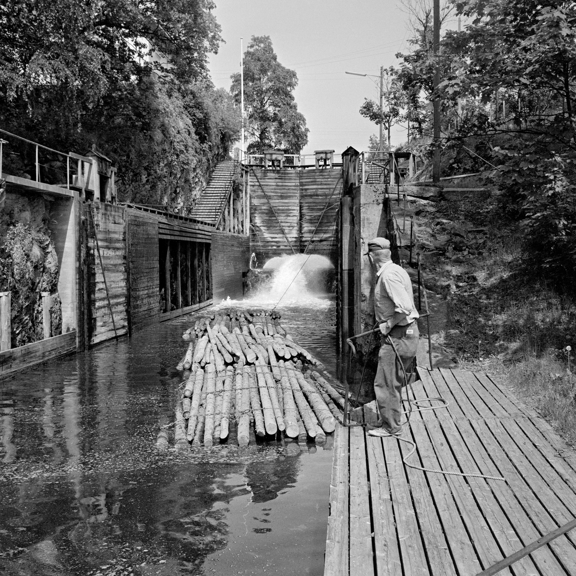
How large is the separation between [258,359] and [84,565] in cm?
763

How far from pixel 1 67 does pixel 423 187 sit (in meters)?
11.6

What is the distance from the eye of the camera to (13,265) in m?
12.5

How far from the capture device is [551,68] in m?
9.14

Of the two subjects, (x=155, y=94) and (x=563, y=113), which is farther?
(x=155, y=94)

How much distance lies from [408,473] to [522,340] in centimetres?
661

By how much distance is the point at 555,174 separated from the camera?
9.48m

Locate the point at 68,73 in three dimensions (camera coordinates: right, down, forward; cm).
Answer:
(-594, -582, 1631)

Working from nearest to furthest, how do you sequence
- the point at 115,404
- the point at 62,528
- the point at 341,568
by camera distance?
the point at 341,568 → the point at 62,528 → the point at 115,404

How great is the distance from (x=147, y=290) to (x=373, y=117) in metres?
28.3

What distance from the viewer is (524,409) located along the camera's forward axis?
6.85m

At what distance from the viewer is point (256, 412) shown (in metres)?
8.73

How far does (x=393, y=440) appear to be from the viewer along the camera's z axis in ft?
19.1

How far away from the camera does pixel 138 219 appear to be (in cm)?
1883

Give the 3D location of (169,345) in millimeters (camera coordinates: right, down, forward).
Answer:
(-3298, 1615, 16750)

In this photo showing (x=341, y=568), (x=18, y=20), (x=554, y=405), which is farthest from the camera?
(x=18, y=20)

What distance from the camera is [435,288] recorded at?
12.8m

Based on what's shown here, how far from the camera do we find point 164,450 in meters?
7.83

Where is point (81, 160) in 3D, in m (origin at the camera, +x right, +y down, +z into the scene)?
(-5.39, -3.33, 15.69)

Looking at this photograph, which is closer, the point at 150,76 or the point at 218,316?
the point at 218,316

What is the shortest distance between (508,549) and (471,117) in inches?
419

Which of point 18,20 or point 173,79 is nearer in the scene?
point 18,20

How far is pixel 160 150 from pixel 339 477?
25499 millimetres
